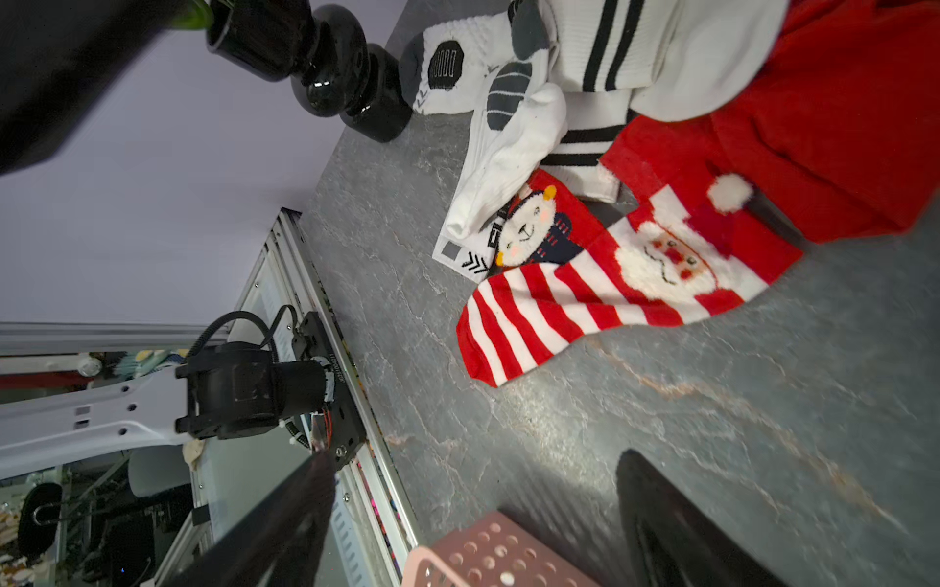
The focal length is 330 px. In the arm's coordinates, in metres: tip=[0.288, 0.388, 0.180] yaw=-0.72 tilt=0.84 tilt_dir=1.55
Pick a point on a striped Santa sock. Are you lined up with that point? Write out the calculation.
Striped Santa sock: at (683, 259)
Going straight down, the gripper lands at: (615, 394)
Offset right in the image ≈ 0.048 m
Offset up in the image ≈ 0.080 m
Image right, in the arm's axes = (cos(yaw), sin(yaw)) = (cos(-0.72), sin(-0.72)) = (0.752, -0.659)
Image up, in the arm's axes = (-sin(yaw), cos(yaw)) = (0.659, 0.752)
Move = offset right × image right + offset up × image up = 0.048 × (0.752, -0.659) + 0.080 × (0.659, 0.752) = (0.089, 0.029) m
Goal = tip + move = (0.288, 0.388) + (0.089, 0.029) = (0.377, 0.417) m
Distance to move = √(0.089² + 0.029²) = 0.094 m
Lined up (within 0.02 m)? 0.094 ≥ 0.02, so no
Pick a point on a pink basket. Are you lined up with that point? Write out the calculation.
Pink basket: at (491, 555)
Going straight down, the gripper lands at: (615, 394)
Offset right in the image ≈ -0.072 m
Offset up in the image ≈ -0.098 m
Image right, in the arm's axes = (cos(yaw), sin(yaw)) = (cos(-0.72), sin(-0.72)) = (0.752, -0.659)
Image up, in the arm's axes = (-sin(yaw), cos(yaw)) = (0.659, 0.752)
Move = offset right × image right + offset up × image up = -0.072 × (0.752, -0.659) + (-0.098) × (0.659, 0.752) = (-0.119, -0.026) m
Goal = tip + move = (0.288, 0.388) + (-0.119, -0.026) = (0.169, 0.362) m
Distance to move = √((-0.119)² + (-0.026)²) = 0.122 m
Lined up (within 0.02 m)? 0.122 ≥ 0.02, so no
